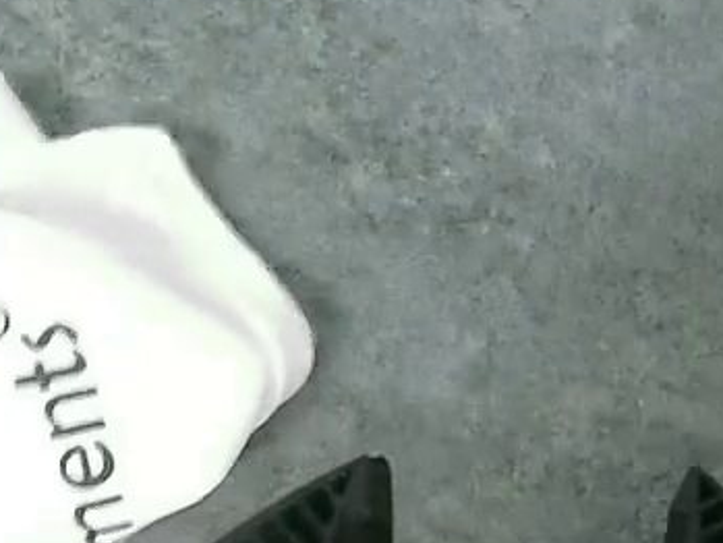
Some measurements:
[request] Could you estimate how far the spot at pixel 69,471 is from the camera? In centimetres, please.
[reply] 24.8
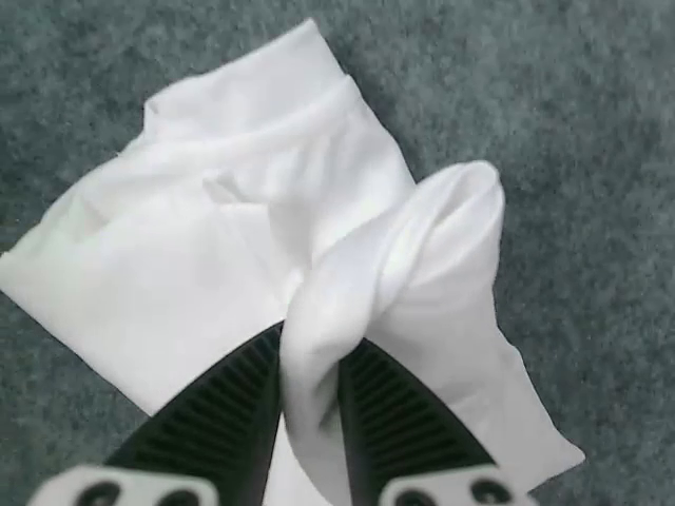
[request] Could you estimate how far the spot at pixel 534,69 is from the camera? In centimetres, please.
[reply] 17.3
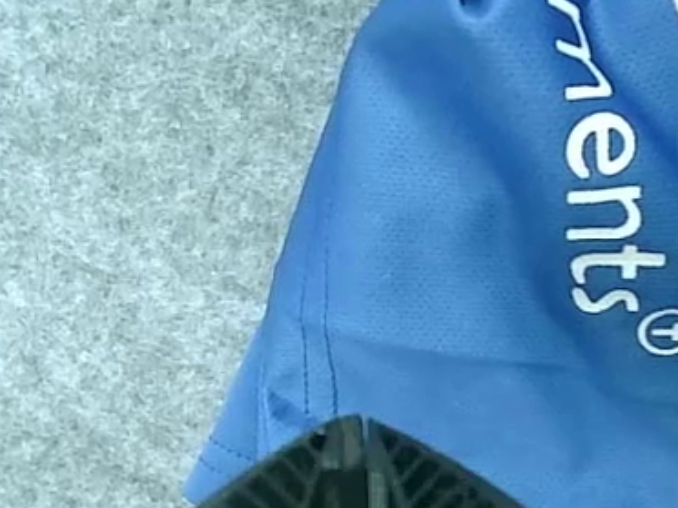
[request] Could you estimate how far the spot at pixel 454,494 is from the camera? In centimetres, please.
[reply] 10.7
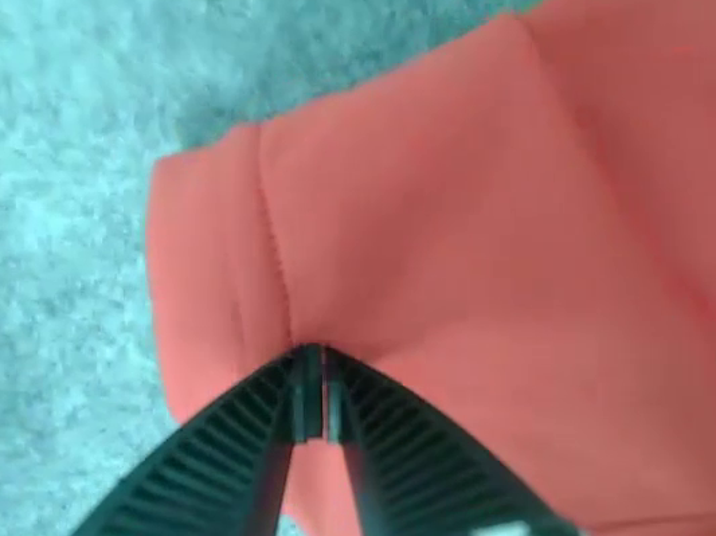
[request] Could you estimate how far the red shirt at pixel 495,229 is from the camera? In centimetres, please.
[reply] 13.3
